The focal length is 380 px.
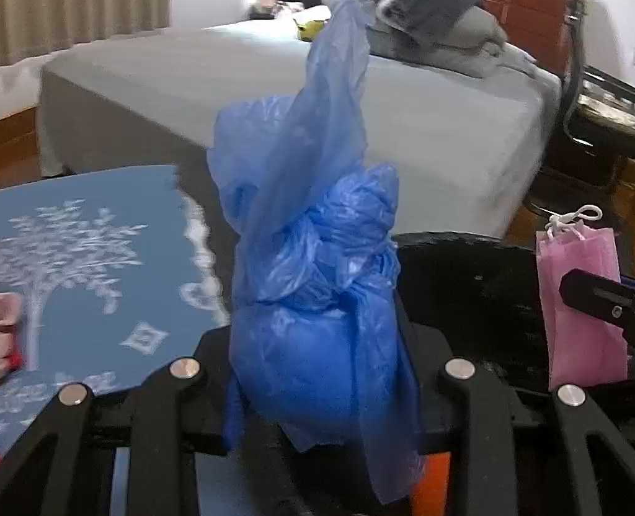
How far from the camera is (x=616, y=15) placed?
1348 millimetres

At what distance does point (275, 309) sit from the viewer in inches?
3.32

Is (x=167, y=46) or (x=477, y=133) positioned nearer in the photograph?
(x=477, y=133)

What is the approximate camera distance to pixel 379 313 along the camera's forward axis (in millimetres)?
87

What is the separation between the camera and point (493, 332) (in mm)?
360

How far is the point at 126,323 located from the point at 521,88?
153.0 centimetres

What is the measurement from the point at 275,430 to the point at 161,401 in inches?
5.51

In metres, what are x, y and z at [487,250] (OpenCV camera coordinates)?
(0.161, -0.004, 0.337)

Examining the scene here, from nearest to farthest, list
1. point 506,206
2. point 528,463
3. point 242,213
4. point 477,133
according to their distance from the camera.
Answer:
point 528,463 < point 242,213 < point 477,133 < point 506,206

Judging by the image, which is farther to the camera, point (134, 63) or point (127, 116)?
point (134, 63)

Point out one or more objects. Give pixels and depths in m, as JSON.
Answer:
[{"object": "blue patterned cloth", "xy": [90, 269], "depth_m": 0.295}, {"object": "crumpled blue plastic bag", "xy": [320, 295], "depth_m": 0.086}, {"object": "black trash bin", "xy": [474, 289], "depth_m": 0.350}, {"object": "mask", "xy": [580, 345], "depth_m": 0.145}]

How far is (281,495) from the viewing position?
163 millimetres

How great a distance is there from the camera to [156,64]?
1015 mm

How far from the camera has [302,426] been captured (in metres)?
0.089

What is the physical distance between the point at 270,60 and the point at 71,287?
43.20 inches

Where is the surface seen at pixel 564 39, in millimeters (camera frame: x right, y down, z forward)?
(1401, -1173, 1539)

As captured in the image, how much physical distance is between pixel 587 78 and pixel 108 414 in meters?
1.564

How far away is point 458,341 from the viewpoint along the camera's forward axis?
0.367m
